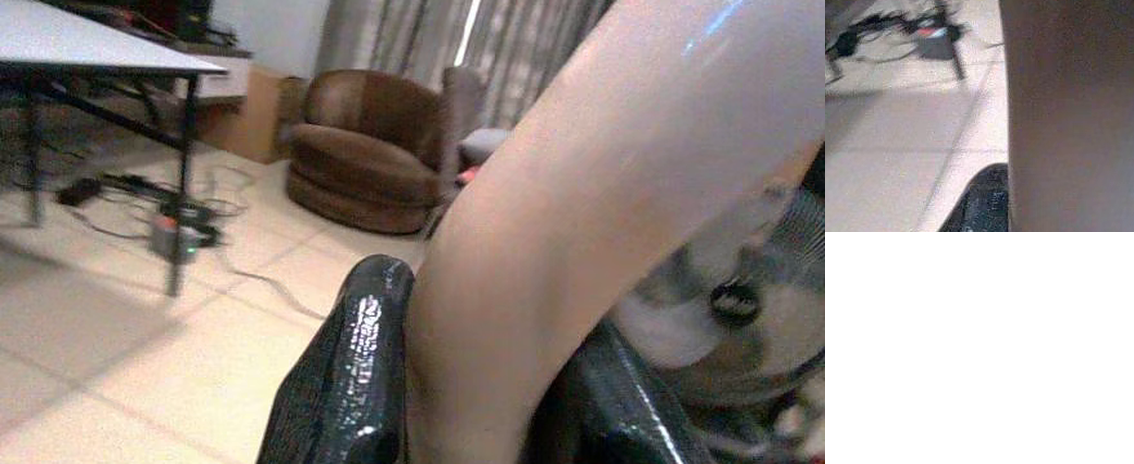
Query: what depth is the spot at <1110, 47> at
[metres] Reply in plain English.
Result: The estimated depth of the spot at <1110, 47> from the camera is 0.047 metres.
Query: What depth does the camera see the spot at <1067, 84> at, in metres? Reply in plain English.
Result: The scene depth at the spot at <1067, 84> is 0.051 metres.
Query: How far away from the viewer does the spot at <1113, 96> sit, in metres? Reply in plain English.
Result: The depth of the spot at <1113, 96> is 0.049 metres.
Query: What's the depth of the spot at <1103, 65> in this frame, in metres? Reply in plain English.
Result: Looking through the camera, the spot at <1103, 65> is about 0.048 metres away.
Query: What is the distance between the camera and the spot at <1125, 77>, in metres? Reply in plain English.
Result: In this image, the depth of the spot at <1125, 77> is roughly 0.048 metres.
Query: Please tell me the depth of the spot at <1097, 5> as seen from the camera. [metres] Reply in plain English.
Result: The estimated depth of the spot at <1097, 5> from the camera is 0.045 metres.
